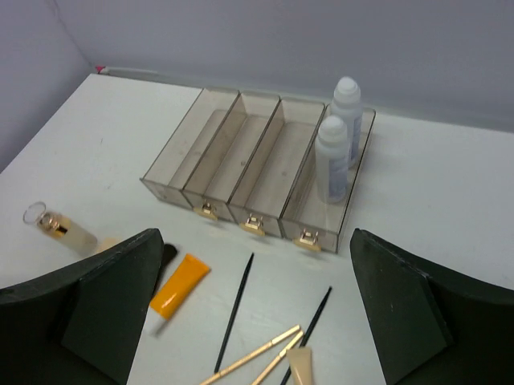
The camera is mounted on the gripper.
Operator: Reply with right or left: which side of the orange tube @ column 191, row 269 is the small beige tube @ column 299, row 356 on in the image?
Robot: Right.
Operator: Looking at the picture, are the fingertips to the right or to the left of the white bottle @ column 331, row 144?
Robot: Left.
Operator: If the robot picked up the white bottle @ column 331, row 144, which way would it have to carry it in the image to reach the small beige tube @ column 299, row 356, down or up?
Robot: Down.
